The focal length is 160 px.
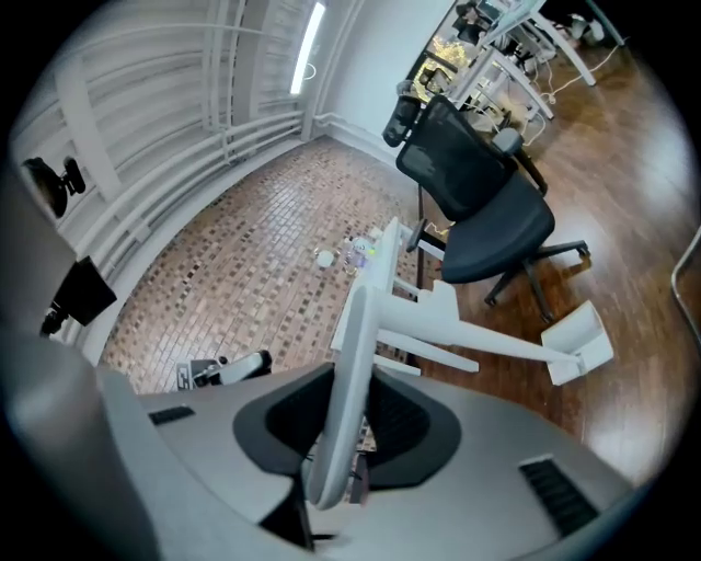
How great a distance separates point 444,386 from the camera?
0.215ft

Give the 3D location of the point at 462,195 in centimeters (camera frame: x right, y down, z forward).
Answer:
(59.9, -43.8, 72.9)

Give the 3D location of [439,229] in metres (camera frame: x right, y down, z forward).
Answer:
(1.099, -0.591, 1.848)

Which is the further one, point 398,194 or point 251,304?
point 398,194

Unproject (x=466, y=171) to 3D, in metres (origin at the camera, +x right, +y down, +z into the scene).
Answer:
(0.582, -0.535, 0.646)

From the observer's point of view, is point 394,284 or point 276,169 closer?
point 394,284

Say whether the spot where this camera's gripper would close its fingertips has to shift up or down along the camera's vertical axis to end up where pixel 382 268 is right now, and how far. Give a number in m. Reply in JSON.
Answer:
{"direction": "up", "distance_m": 0.096}

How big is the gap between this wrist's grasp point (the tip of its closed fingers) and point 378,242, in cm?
101.1

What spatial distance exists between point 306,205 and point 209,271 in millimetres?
1132

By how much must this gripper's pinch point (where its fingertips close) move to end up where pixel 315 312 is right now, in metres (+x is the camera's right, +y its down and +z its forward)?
(-0.254, 0.214, 1.104)

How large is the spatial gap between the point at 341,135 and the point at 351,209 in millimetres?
2231

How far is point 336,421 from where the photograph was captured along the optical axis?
0.074 metres

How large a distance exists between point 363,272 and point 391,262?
412 mm

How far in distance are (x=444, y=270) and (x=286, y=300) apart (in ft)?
3.422

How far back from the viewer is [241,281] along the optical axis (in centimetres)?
110.7

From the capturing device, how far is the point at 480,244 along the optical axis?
55.6cm

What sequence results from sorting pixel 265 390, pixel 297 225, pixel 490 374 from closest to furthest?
pixel 265 390 → pixel 490 374 → pixel 297 225

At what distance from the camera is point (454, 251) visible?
27.66 inches

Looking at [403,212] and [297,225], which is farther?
[403,212]

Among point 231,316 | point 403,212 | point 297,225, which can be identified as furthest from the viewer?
point 403,212

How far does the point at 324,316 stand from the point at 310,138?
311.8cm

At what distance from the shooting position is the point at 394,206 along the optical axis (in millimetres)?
2254

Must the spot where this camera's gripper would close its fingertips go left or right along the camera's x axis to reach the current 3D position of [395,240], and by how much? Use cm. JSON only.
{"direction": "right", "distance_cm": 26.9}

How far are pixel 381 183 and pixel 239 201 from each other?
6.850 ft

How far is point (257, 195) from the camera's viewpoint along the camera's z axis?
151.0 cm

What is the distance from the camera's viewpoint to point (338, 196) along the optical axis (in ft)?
6.278

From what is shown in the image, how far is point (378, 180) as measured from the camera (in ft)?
8.111
